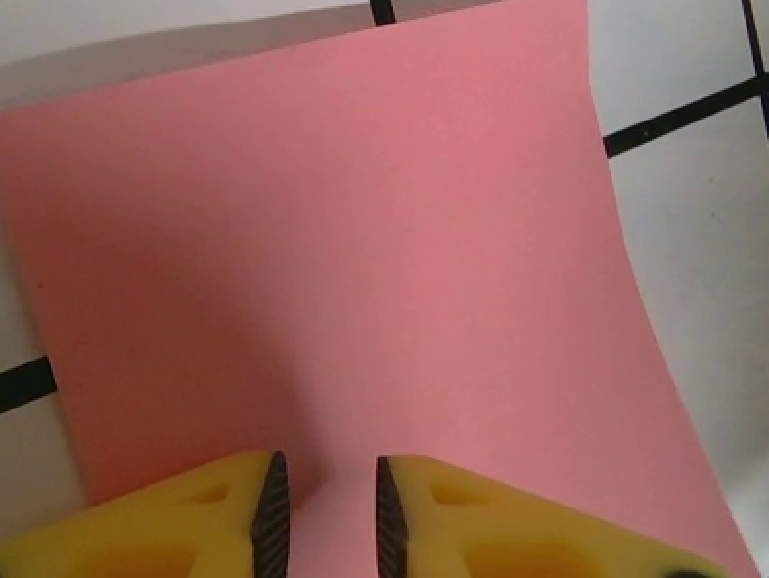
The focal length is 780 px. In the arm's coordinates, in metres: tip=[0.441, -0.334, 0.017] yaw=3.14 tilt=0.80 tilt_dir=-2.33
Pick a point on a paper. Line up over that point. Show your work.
Paper: at (337, 251)
Spot straight below the gripper: (306, 479)
Error right in the picture ≈ 0.004 m
Error up in the picture ≈ 0.029 m
Picture right, in the arm's axes = (cos(yaw), sin(yaw)) = (cos(3.14), sin(3.14)) = (-1.000, 0.002)
Picture up, in the arm's axes = (-sin(yaw), cos(yaw)) = (-0.002, -1.000)
Move = error right · picture right + error up · picture up = 0.004 · (-1.000, 0.002) + 0.029 · (-0.002, -1.000) = (-0.004, -0.029) m
Target = tip + move = (0.441, -0.334) + (-0.004, -0.029) = (0.437, -0.363) m
Distance to move = √((-0.004)² + (-0.029)²) = 0.029 m
Lined up already (within 0.02 m)? 0.029 ≥ 0.02, so no
